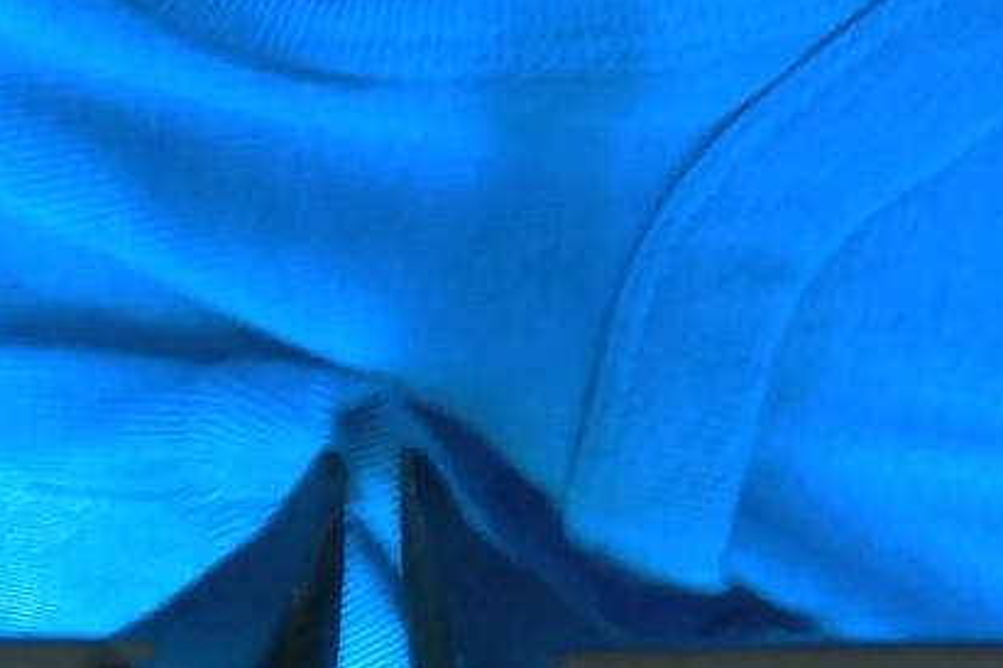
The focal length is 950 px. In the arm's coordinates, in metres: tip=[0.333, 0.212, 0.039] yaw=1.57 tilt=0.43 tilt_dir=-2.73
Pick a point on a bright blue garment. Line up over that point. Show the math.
Bright blue garment: at (664, 145)
Going straight down, the gripper lands at: (377, 455)
Error right in the picture ≈ 0.039 m
Error up in the picture ≈ 0.051 m
Picture right, in the arm's axes = (cos(yaw), sin(yaw)) = (cos(1.57), sin(1.57)) = (0.001, 1.000)
Picture up, in the arm's axes = (-sin(yaw), cos(yaw)) = (-1.000, 0.001)
Move = error right × picture right + error up × picture up = 0.039 × (0.001, 1.000) + 0.051 × (-1.000, 0.001) = (-0.051, 0.039) m
New position = tip + move = (0.333, 0.212) + (-0.051, 0.039) = (0.282, 0.251) m
Distance to move = √((-0.051)² + 0.039²) = 0.064 m
Lined up before moving (within 0.02 m)? 0.064 ≥ 0.02, so no
